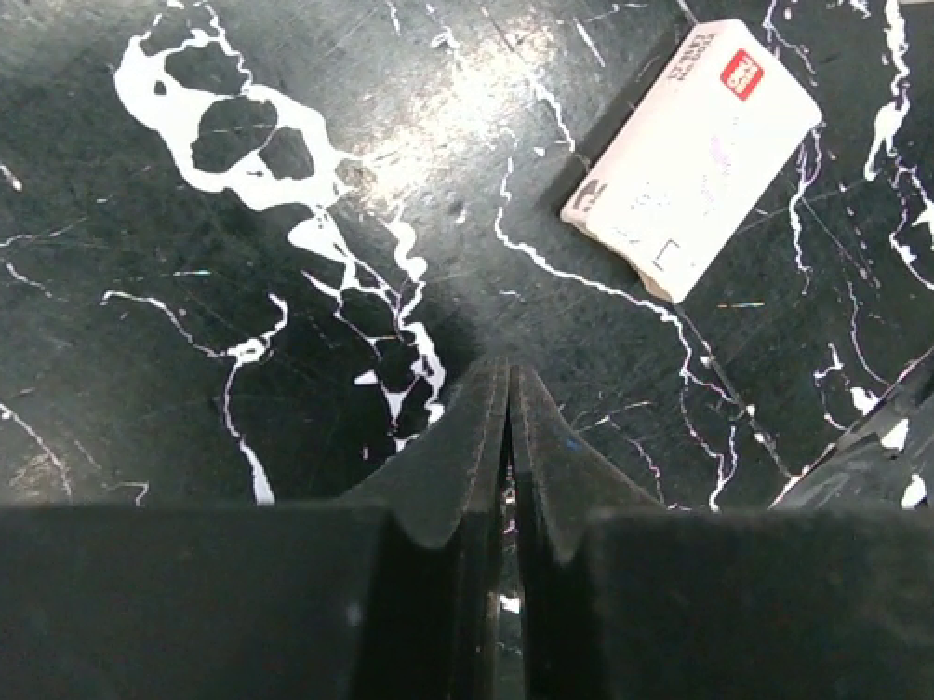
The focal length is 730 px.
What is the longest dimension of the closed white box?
2.1 inches.
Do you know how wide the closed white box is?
1.3 inches.
